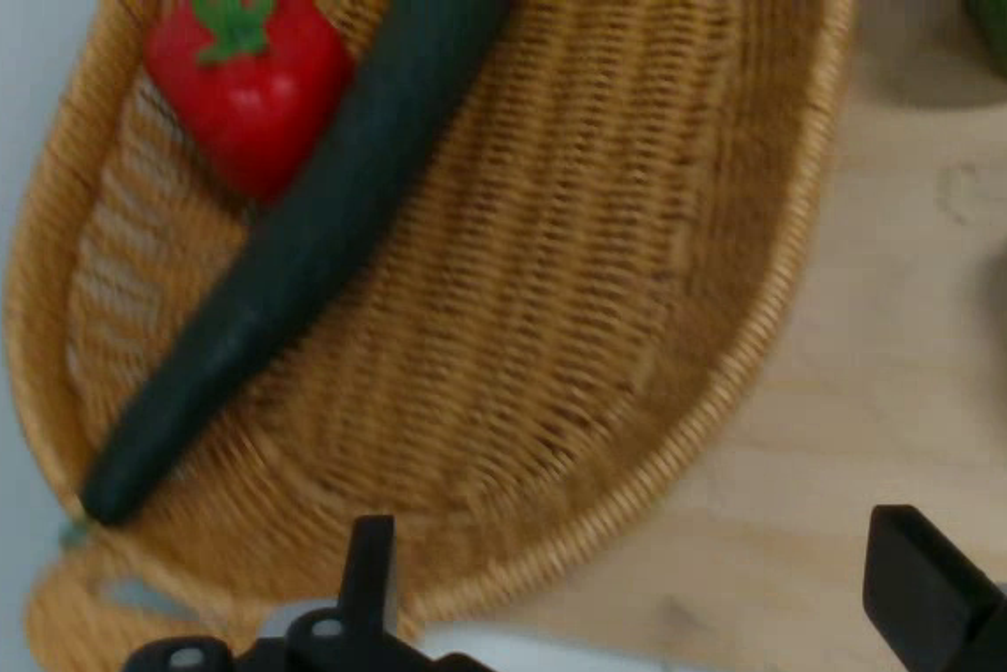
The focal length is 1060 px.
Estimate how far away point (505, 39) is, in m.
0.401
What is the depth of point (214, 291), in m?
0.360
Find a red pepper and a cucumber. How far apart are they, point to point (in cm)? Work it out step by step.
Red pepper: pixel (251, 74), depth ≈ 37.4 cm
Cucumber: pixel (309, 242), depth ≈ 35.9 cm
Offset across the image ≈ 6.4 cm
Depth offset = 37.4 - 35.9 = 1.5 cm
Straight-line distance = √(offset across the image² + depth offset²) = √(6.4² + 1.5²) = 6.6 cm
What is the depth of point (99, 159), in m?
0.389
